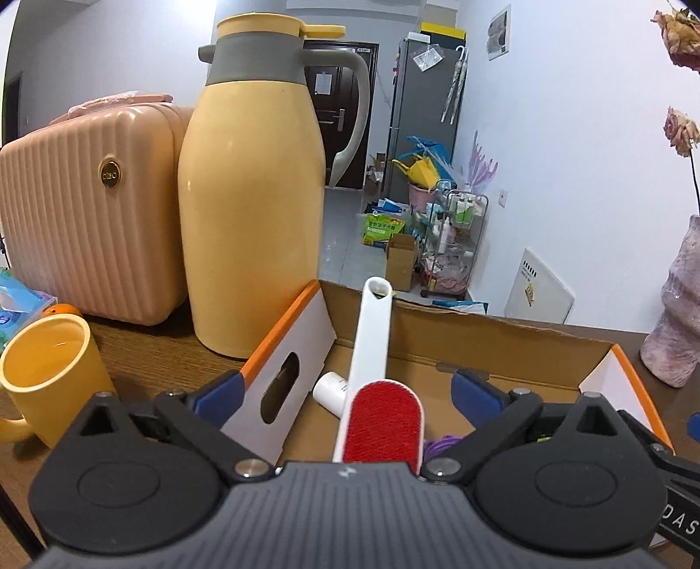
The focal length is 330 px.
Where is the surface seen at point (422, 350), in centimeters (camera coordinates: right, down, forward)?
(7.5, 6.0, 32.4)

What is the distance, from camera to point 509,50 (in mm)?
1326

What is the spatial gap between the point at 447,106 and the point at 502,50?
98.9 centimetres

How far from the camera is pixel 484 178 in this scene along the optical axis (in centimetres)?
182.3

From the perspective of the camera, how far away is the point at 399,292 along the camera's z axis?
208.2cm

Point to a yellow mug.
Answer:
[48,371]

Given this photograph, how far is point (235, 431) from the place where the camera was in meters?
0.173

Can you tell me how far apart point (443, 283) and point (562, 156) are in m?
1.142

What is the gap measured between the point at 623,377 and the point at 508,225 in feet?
4.700

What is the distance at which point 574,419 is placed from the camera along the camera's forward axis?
7.1 cm

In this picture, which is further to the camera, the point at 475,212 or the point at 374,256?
the point at 374,256

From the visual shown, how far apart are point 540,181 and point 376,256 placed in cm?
150.0

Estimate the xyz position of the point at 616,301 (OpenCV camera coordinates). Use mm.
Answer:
(757, 26, 698)

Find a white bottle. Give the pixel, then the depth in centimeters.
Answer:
(330, 389), 25.4 centimeters

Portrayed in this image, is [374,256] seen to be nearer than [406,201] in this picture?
Yes

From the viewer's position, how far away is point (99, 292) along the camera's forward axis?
28.8 cm

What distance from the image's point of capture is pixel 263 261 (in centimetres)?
27.3

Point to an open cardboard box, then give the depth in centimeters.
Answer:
(502, 346), 29.9 centimeters

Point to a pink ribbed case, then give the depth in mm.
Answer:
(87, 218), 245 mm

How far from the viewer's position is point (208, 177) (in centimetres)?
23.6

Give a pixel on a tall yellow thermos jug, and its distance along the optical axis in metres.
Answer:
(251, 197), 0.245 metres

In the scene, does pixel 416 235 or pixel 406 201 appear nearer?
pixel 416 235
